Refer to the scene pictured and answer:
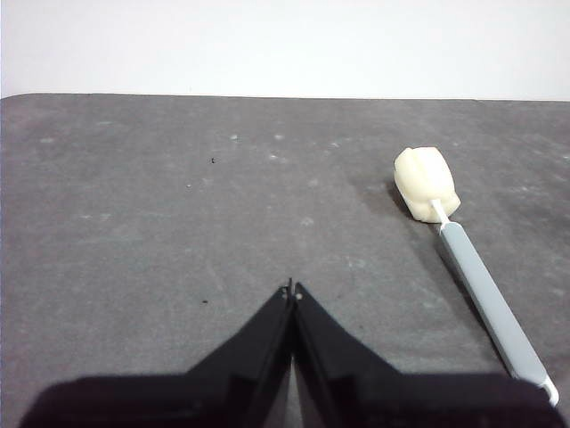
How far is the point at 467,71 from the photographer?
778 mm

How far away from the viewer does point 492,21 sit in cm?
73.2

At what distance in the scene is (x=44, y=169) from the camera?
0.449 meters

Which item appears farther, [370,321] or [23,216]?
[23,216]

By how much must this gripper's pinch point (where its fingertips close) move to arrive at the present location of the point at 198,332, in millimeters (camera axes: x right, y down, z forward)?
(-62, 51, 135)

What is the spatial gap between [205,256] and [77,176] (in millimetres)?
206

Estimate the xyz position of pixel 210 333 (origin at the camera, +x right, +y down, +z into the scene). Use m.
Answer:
(-0.054, 0.079, 0.267)

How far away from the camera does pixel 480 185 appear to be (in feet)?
1.611

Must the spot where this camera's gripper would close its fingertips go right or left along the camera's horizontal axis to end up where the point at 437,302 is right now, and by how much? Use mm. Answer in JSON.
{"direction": "right", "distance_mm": 110}

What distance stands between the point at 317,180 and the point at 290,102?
308mm

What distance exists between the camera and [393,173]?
0.503m

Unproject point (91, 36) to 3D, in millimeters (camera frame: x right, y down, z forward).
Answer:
(-318, -283, 644)

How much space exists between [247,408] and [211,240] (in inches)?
11.71

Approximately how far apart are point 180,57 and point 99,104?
153 millimetres

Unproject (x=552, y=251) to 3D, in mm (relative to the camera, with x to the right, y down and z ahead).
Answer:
(242, 34, 378)

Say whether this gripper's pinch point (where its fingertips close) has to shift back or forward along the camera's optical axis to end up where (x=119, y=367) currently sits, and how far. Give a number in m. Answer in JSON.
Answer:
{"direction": "forward", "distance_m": 0.108}

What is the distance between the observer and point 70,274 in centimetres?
30.9

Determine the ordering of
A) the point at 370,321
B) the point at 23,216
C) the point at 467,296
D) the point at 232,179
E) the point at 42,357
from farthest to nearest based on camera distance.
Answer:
the point at 232,179 > the point at 23,216 > the point at 467,296 > the point at 370,321 > the point at 42,357

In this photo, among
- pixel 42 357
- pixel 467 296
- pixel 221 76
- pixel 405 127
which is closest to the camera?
pixel 42 357

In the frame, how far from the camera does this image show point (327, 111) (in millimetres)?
699

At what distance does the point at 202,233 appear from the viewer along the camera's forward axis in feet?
1.203

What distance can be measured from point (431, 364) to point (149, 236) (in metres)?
0.247

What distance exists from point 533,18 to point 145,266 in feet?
2.633

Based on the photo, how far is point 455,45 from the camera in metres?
0.747

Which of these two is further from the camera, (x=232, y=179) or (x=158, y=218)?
(x=232, y=179)

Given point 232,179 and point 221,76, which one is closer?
point 232,179

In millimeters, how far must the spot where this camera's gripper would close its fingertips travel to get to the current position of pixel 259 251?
216
